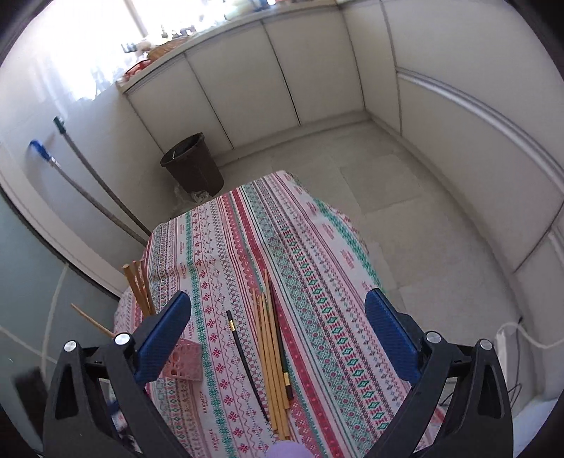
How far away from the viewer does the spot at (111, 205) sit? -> 0.616 meters
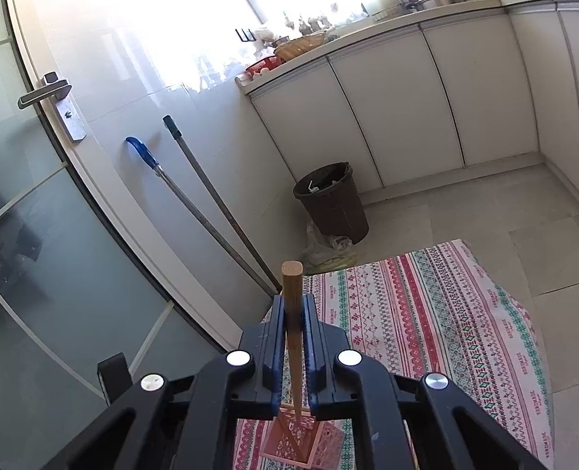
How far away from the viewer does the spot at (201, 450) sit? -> 0.045 meters
